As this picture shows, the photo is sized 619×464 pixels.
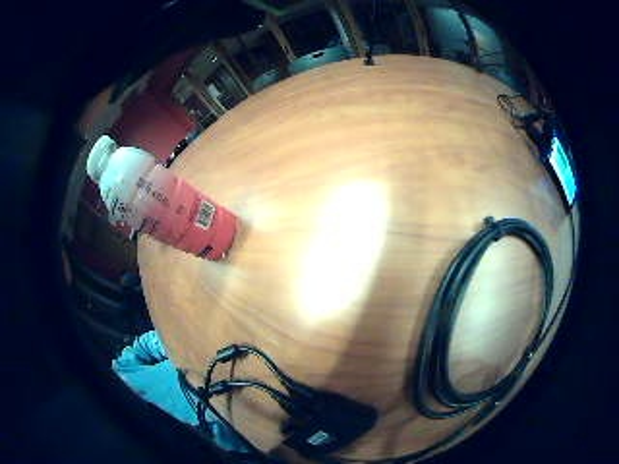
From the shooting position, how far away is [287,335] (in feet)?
0.301

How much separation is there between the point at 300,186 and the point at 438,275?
142 mm

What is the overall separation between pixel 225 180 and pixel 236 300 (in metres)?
0.217

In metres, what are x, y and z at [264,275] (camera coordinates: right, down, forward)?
(-0.045, 0.047, 0.122)

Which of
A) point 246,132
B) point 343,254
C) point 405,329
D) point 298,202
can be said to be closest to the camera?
point 405,329

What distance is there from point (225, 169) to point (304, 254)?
27.4cm

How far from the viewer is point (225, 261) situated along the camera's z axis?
0.492 ft

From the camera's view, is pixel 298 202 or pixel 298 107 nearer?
pixel 298 202

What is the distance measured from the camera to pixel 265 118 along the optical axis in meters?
0.318

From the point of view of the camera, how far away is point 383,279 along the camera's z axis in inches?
3.36

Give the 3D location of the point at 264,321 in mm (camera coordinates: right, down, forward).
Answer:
(-42, 82, 103)

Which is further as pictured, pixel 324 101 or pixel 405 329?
pixel 324 101

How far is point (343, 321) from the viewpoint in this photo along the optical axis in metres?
0.083

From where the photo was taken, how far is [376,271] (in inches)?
3.53

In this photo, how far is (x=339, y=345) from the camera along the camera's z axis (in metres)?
0.077

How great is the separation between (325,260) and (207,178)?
0.352 meters

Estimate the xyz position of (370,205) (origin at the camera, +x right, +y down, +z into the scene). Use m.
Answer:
(0.045, -0.014, 0.111)

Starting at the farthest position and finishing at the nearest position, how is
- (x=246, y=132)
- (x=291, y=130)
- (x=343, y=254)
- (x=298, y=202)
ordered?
1. (x=246, y=132)
2. (x=291, y=130)
3. (x=298, y=202)
4. (x=343, y=254)

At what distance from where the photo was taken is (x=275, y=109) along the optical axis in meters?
0.329

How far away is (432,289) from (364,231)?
0.202ft

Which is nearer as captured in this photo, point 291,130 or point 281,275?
point 281,275

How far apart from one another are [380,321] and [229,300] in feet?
0.456

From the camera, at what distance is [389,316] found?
0.074 m
